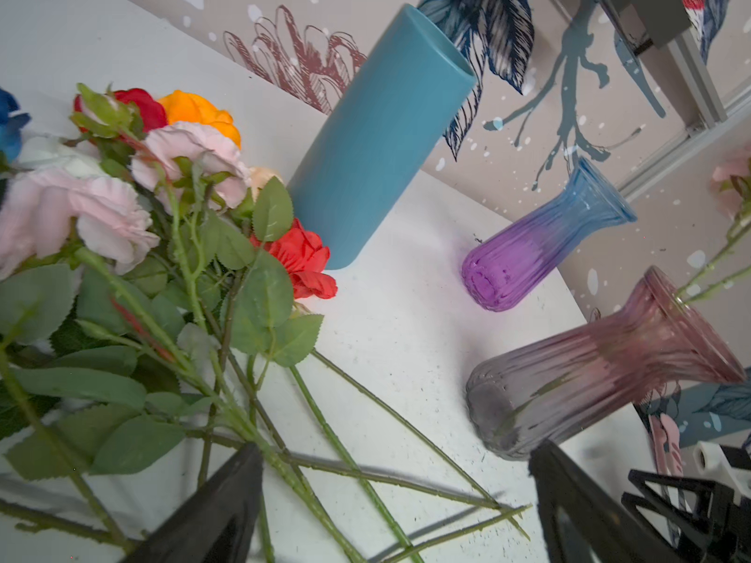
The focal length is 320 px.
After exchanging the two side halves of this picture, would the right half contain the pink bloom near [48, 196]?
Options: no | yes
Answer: yes
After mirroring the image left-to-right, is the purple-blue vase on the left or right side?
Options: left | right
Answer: left
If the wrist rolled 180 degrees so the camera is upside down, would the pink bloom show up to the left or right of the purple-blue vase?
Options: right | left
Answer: right
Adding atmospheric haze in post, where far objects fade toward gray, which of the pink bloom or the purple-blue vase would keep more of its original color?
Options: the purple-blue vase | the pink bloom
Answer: the pink bloom
